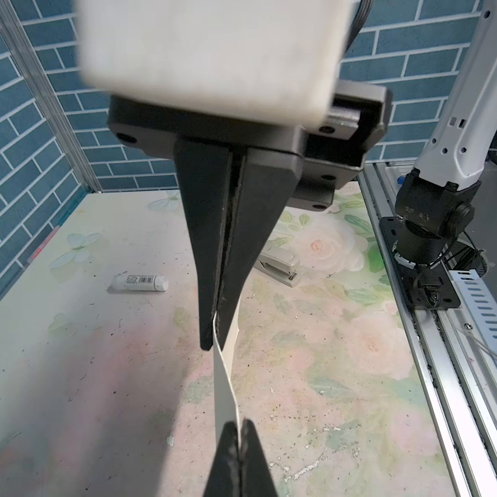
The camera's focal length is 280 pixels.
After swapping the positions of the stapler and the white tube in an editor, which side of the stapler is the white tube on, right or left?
right
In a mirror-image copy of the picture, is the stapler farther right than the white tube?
no
